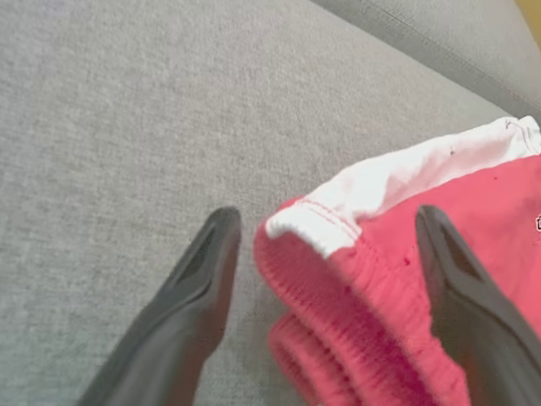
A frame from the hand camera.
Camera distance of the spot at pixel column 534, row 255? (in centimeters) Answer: 23.8cm.
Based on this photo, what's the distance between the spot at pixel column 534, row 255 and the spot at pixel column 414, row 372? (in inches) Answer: 6.6in.
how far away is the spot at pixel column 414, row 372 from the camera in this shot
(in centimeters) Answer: 11.3cm.
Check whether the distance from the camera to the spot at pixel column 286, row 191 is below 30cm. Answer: Yes.
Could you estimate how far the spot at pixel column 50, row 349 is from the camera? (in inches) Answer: 4.6in.
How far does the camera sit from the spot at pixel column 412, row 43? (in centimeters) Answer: 49.8cm.
